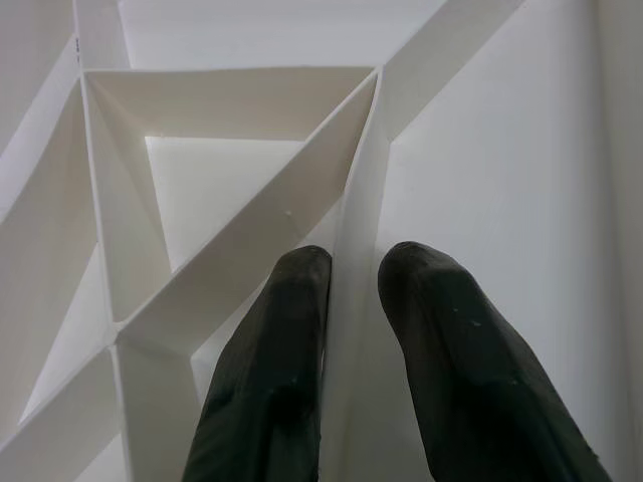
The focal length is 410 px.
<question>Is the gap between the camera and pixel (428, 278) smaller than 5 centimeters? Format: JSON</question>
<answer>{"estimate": false}</answer>
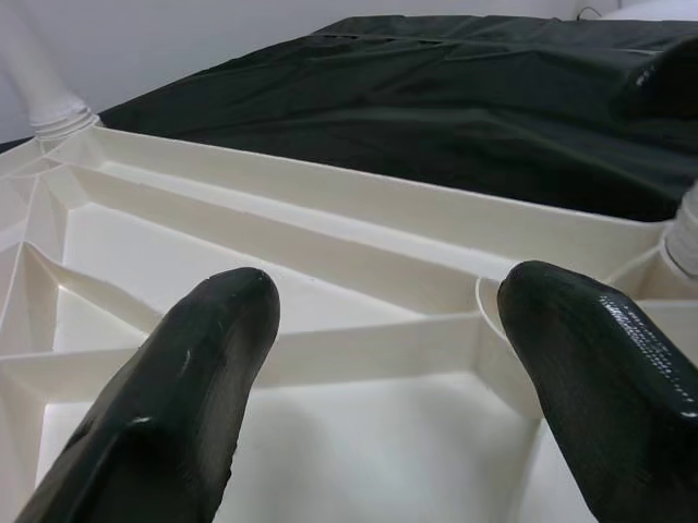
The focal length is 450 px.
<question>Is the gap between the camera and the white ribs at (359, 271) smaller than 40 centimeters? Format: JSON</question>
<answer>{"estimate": true}</answer>
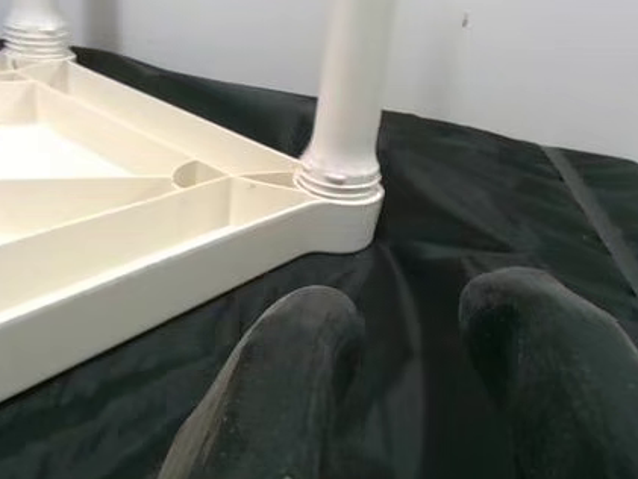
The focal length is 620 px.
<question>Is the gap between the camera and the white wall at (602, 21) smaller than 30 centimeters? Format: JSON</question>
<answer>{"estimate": false}</answer>
